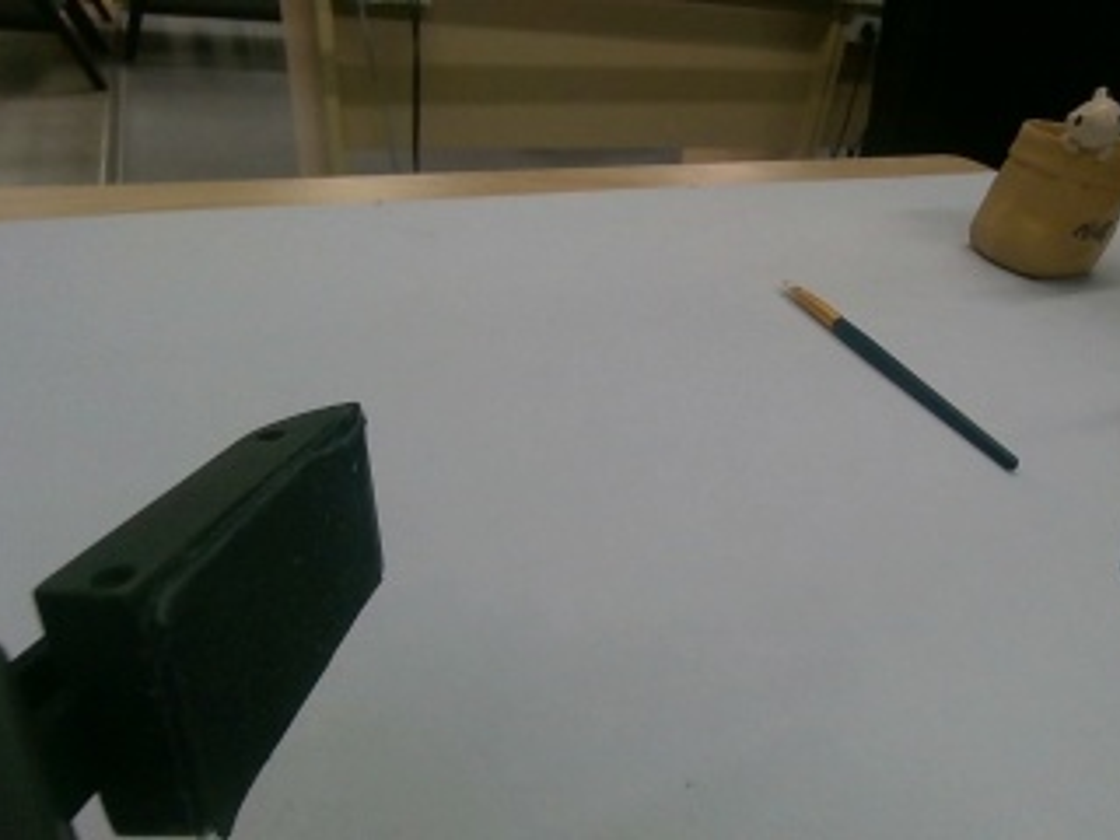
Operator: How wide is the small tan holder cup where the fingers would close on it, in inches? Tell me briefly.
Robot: 2.9 in
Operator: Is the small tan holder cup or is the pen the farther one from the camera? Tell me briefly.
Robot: Farther: the small tan holder cup
